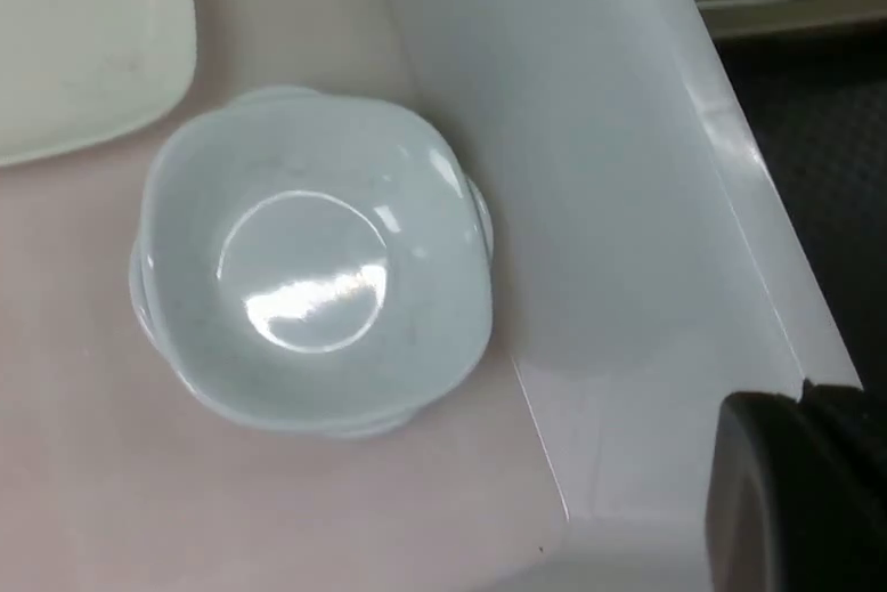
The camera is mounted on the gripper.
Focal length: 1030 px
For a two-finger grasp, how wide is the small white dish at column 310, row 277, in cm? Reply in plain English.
About 12.6 centimetres across.

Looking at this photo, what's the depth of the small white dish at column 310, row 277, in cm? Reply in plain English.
Looks like 39.4 centimetres.

